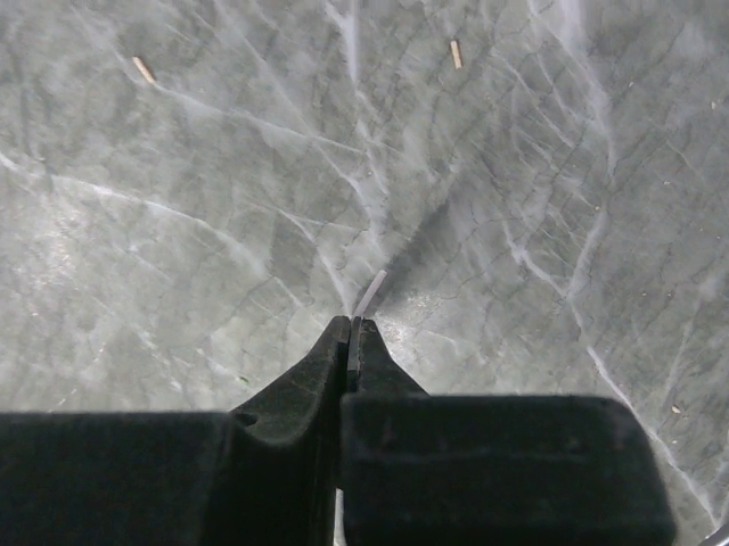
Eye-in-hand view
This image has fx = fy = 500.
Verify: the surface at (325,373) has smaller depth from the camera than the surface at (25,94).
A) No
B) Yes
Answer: B
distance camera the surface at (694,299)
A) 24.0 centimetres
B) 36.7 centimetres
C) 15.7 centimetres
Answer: C
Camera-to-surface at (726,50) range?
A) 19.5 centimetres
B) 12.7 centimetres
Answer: B
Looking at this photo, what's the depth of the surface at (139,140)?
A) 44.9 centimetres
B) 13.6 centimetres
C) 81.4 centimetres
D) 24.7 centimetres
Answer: B
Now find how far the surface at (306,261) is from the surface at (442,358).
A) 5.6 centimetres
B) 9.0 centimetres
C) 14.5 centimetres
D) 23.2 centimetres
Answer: A
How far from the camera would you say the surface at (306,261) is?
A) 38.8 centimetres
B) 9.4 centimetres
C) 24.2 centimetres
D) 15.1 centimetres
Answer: D
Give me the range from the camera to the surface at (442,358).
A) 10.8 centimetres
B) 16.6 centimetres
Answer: B
